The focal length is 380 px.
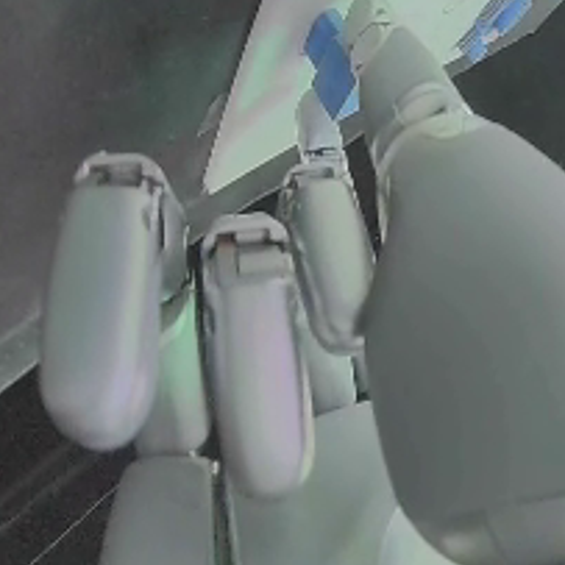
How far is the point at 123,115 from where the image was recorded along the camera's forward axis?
10.6cm

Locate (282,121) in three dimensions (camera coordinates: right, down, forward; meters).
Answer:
(-0.002, -0.060, 0.173)

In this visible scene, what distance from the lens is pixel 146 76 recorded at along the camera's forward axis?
3.87 inches

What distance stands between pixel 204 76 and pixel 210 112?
0.070ft

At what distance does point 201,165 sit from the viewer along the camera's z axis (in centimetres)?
17.0

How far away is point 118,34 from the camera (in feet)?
0.26

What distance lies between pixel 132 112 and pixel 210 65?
0.089 feet

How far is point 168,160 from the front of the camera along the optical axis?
0.476 feet

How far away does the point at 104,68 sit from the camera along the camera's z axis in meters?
0.09

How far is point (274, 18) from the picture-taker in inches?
3.98

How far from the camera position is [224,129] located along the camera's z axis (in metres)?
0.15

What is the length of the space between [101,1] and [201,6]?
2.9 cm

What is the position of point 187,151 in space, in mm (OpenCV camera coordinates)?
(-40, -40, 151)

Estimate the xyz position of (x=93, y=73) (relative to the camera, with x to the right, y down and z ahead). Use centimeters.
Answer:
(-5.0, -3.7, 8.5)

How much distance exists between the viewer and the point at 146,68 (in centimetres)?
9.6
